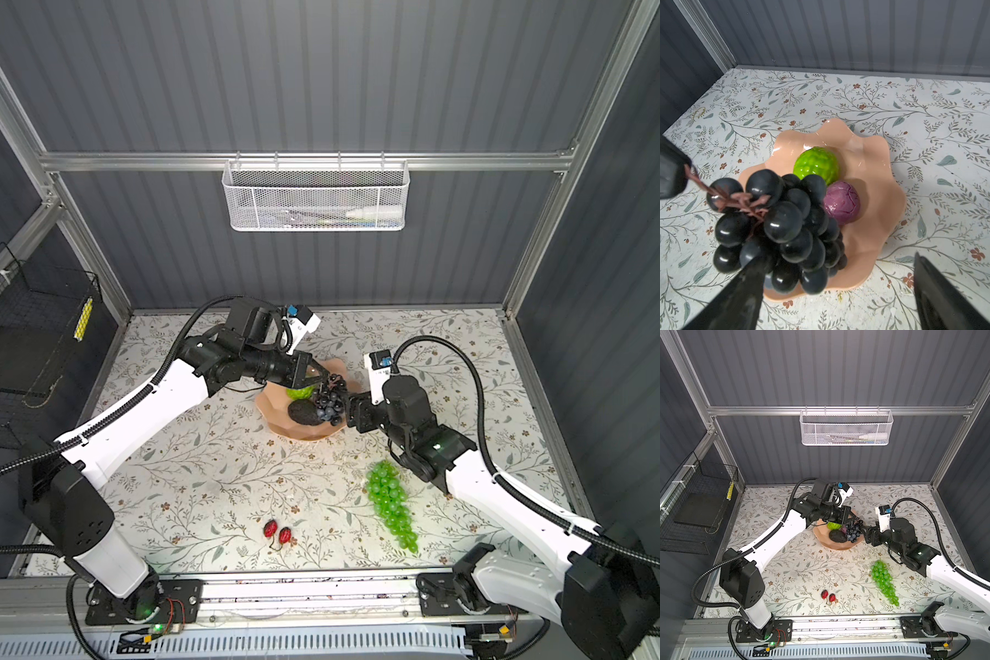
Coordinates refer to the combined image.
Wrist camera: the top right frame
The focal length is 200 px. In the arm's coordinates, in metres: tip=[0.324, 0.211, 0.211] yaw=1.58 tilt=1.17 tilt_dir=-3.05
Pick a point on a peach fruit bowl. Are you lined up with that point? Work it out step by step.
Peach fruit bowl: pixel (873, 166)
Going straight down, the gripper lands at: (870, 306)
Error right in the picture ≈ 0.025 m
Error up in the picture ≈ 0.164 m
Picture right, in the arm's axes = (cos(yaw), sin(yaw)) = (cos(1.58), sin(1.58)) = (-0.009, 1.000)
Picture up, in the arm's axes = (-sin(yaw), cos(yaw)) = (-1.000, -0.009)
Move = error right × picture right + error up × picture up = 0.025 × (-0.009, 1.000) + 0.164 × (-1.000, -0.009) = (-0.164, 0.024) m
Target = tip + move = (0.324, 0.211) + (-0.164, 0.024) = (0.160, 0.235) m
Length of the move = √((-0.164)² + 0.024²) = 0.166 m
Lined up (within 0.02 m)? 0.166 ≥ 0.02, so no
